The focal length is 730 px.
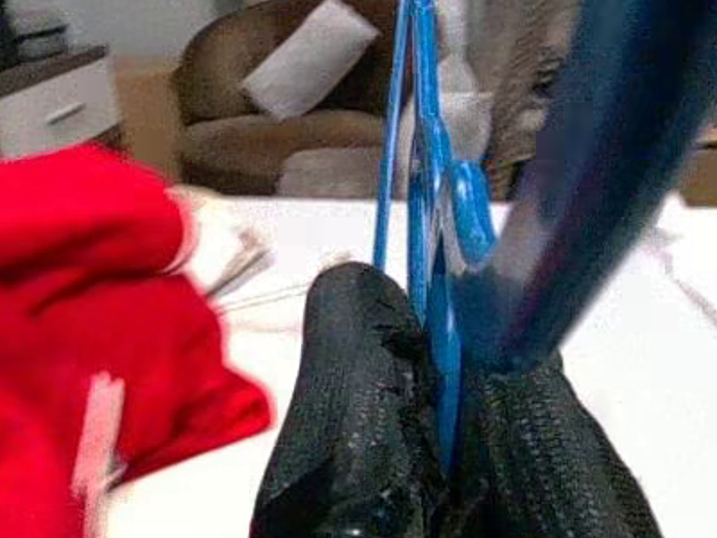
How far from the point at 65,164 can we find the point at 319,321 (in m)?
0.289

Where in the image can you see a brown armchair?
(284,85)

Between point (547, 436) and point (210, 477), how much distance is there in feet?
0.820

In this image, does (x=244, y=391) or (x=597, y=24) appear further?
(x=244, y=391)

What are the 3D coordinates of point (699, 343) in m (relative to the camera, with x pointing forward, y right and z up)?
(0.376, 0.177, -0.038)

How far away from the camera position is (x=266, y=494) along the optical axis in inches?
2.54

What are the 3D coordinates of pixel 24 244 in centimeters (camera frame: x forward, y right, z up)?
(29.2, -13.4, 1.0)

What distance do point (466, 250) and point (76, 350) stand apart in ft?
0.832

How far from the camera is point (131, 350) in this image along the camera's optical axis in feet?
1.018

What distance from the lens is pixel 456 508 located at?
0.067 m

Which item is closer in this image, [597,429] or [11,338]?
[597,429]

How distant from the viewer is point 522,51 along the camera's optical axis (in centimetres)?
112.7

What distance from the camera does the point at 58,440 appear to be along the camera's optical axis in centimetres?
26.3

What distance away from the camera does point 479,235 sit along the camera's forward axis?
0.074 meters

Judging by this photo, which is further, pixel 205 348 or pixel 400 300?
pixel 205 348

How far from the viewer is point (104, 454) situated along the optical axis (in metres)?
0.279

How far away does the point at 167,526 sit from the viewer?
278 mm
